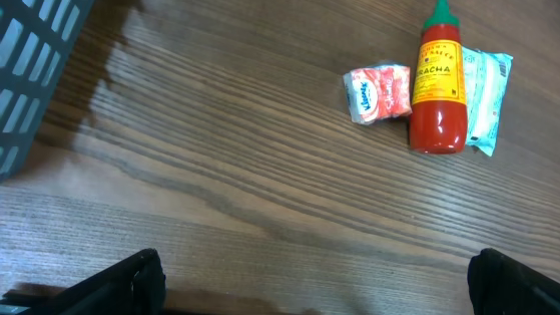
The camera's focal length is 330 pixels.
Fingertips to the package near x=377, y=84: how far? (Unit: inches) Digits only. 10.6
Fingertips to the bottle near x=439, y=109: how far? (Unit: inches) Digits only. 11.0
